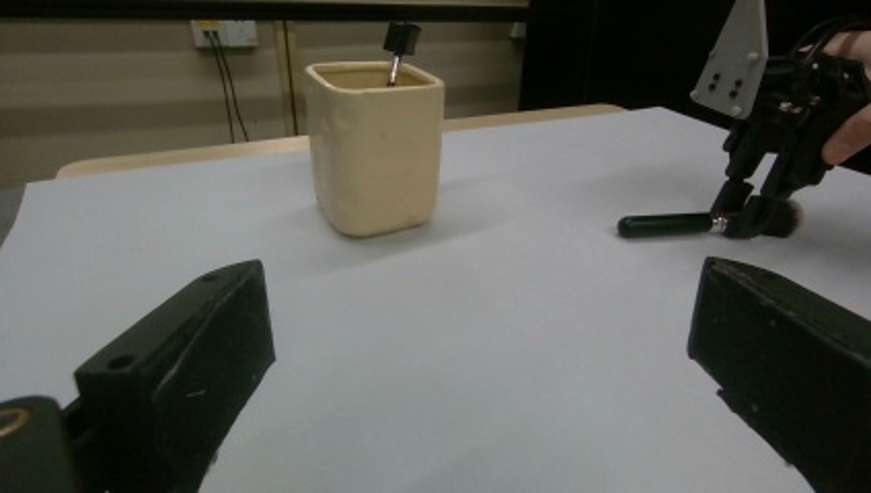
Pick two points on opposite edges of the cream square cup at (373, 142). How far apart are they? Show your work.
True size ≈ 13.3 cm
Edges: (373, 62), (373, 235)
Size in the image = 235 - 62 = 173 px
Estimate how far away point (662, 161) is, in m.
0.509
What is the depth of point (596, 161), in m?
0.495
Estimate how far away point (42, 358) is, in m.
0.222
